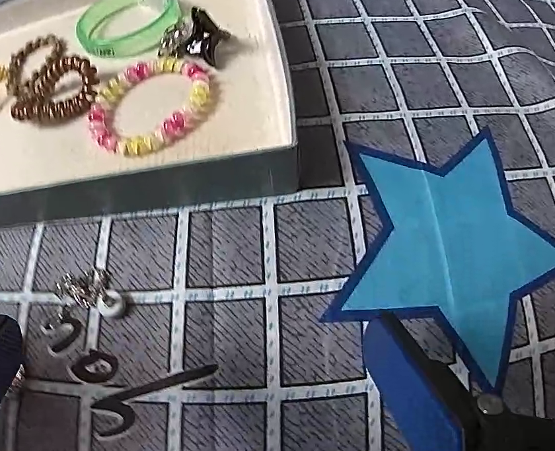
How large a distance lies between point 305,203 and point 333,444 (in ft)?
0.34

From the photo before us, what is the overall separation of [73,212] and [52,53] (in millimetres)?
142

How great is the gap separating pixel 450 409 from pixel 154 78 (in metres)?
0.22

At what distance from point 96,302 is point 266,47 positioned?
0.17 metres

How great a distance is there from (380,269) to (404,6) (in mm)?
193

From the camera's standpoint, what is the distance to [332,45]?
23.2cm

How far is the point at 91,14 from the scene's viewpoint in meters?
0.24

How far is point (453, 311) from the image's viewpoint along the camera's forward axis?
160 mm

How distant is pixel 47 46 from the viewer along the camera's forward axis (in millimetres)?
248

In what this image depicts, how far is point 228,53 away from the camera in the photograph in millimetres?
230

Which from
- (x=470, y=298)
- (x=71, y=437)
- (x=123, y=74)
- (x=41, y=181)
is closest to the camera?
(x=71, y=437)

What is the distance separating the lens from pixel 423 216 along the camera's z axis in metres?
0.18

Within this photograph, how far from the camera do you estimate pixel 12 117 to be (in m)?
0.22

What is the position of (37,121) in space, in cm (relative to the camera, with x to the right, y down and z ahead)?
(-14.6, -6.4, 21.3)

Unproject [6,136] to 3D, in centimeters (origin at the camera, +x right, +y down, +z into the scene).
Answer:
(-16.8, -5.6, 21.0)

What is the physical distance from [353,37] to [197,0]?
117 mm

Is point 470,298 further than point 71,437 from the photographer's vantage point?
Yes

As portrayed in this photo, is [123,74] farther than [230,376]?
Yes

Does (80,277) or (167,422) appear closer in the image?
(167,422)

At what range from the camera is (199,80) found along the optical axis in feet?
0.68

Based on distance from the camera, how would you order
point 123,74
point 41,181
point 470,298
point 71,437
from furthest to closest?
point 123,74 → point 41,181 → point 470,298 → point 71,437

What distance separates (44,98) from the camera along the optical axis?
21.8 centimetres

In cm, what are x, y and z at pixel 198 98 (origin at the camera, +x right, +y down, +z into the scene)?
(-4.0, -6.7, 20.4)
